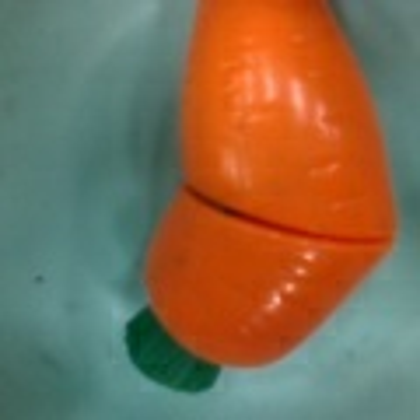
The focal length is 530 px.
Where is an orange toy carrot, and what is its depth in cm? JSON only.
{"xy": [285, 204], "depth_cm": 7.6}
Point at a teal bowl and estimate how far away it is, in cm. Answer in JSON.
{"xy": [89, 89], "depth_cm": 9.9}
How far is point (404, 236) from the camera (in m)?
0.113
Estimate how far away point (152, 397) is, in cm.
11.8
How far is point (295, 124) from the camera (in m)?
0.075
